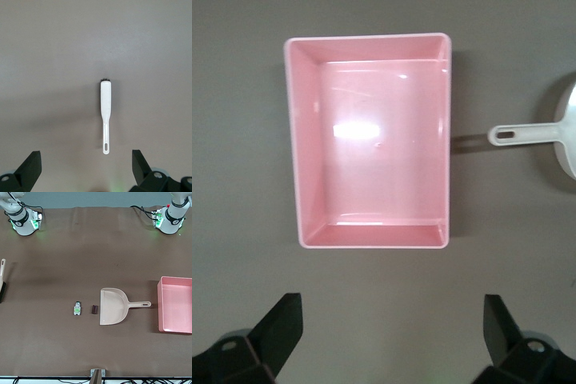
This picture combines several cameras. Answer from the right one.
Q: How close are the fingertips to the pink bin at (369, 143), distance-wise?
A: Around 44.2 centimetres
